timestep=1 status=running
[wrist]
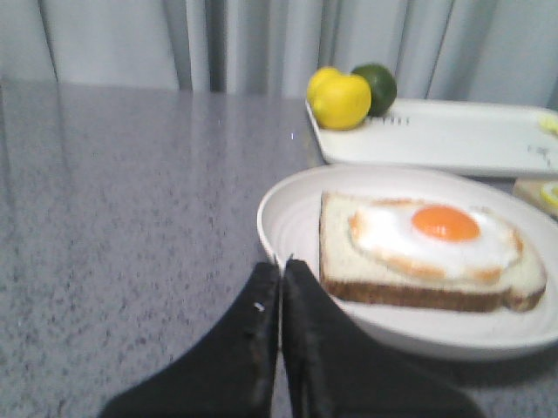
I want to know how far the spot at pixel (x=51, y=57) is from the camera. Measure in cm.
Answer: About 68.8 centimetres
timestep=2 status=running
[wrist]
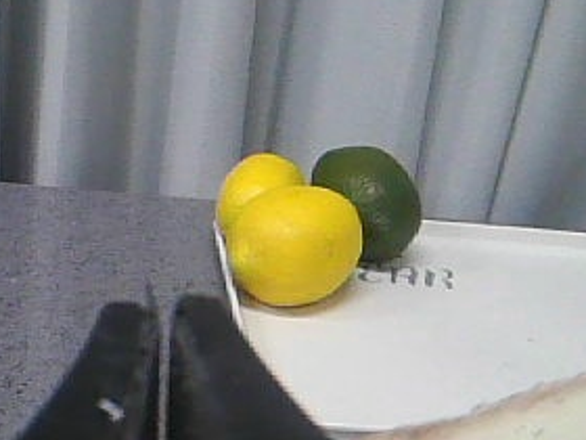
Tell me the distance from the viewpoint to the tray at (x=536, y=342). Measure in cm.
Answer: About 57.5 centimetres
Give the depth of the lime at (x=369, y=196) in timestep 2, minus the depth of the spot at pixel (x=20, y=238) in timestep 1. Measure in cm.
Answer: 33.8 centimetres
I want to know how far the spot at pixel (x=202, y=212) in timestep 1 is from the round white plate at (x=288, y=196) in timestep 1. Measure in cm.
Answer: About 6.8 centimetres
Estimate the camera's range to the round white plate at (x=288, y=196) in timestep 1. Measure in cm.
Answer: About 32.2 centimetres
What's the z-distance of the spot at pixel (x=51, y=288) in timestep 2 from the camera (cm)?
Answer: About 56.2 centimetres
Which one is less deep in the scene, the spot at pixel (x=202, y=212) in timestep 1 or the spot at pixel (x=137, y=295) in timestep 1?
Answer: The spot at pixel (x=137, y=295) in timestep 1
